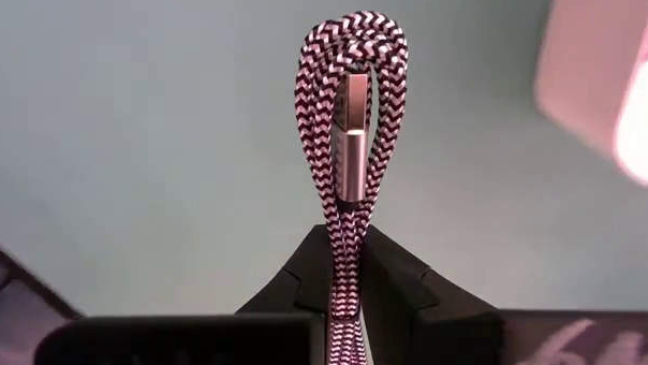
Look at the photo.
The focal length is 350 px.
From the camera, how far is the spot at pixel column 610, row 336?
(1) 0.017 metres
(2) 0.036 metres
(2) 0.036 metres

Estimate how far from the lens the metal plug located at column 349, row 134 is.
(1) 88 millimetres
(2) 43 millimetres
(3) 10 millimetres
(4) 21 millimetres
(1) 88 millimetres

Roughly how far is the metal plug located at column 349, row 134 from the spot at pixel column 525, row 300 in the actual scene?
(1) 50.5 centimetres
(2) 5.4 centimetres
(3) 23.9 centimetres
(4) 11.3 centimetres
(3) 23.9 centimetres

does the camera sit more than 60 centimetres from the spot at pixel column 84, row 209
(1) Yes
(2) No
(2) No

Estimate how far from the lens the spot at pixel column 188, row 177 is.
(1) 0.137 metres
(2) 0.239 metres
(2) 0.239 metres

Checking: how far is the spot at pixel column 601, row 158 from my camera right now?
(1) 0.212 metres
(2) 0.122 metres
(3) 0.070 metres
(1) 0.212 metres

